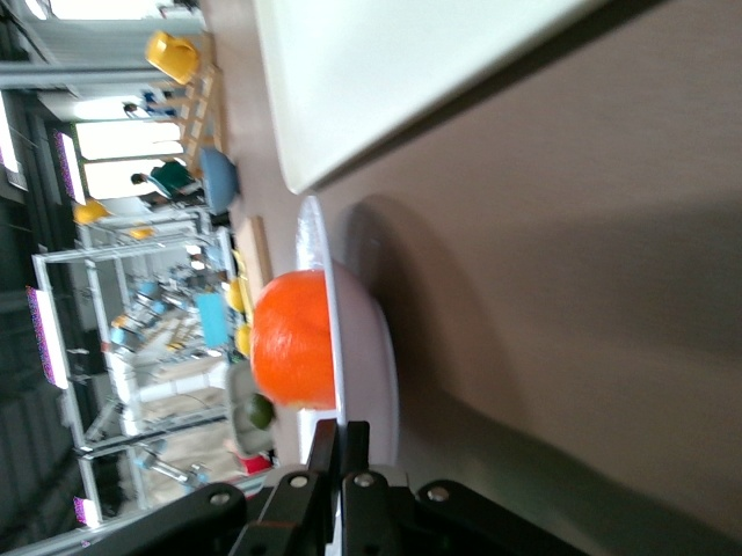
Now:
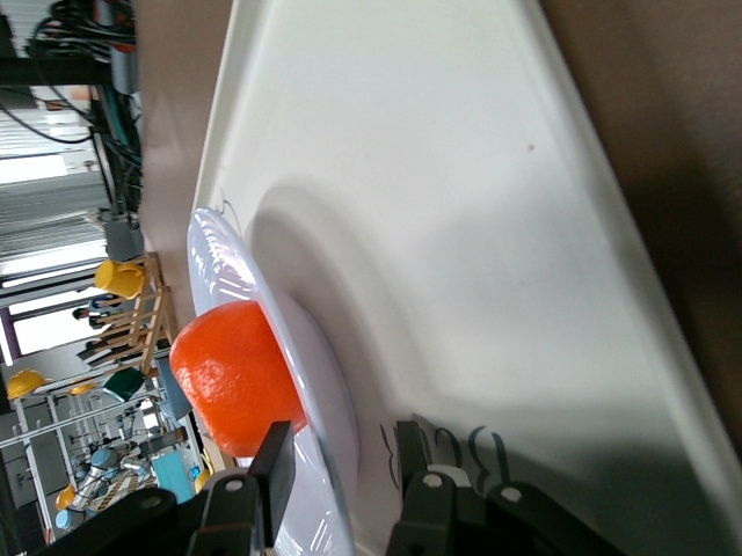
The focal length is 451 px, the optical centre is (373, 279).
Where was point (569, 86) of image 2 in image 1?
out of view
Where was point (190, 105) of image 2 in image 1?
out of view
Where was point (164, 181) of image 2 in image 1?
out of view
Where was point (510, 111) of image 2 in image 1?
out of view
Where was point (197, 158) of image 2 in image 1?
out of view
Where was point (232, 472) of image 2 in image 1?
on the gripper
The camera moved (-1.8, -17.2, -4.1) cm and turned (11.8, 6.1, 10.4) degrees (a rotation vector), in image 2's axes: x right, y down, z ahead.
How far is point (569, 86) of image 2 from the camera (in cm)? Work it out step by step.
Same point in image 1: out of view, so can't triangulate
Estimated depth ≈ 8.4 cm
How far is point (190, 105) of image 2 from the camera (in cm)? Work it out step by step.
Same point in image 1: out of view, so can't triangulate
Estimated depth ≈ 35.6 cm
